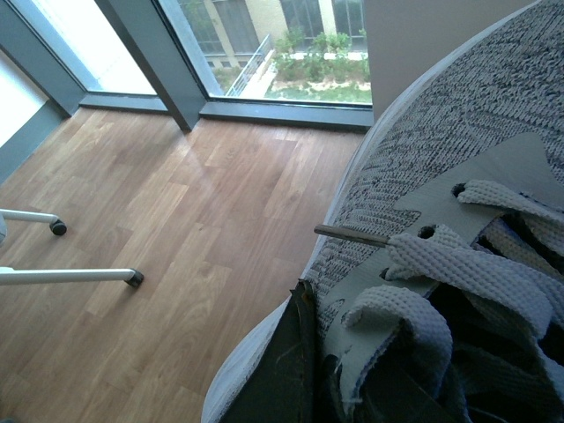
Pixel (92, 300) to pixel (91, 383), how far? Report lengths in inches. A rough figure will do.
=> Around 9 inches
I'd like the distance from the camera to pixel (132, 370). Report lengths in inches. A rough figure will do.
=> Around 34 inches
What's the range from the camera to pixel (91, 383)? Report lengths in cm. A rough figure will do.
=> Around 87 centimetres
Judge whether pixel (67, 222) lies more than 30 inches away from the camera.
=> Yes
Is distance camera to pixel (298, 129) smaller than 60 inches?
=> Yes
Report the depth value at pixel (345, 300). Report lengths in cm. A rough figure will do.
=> Around 8 centimetres
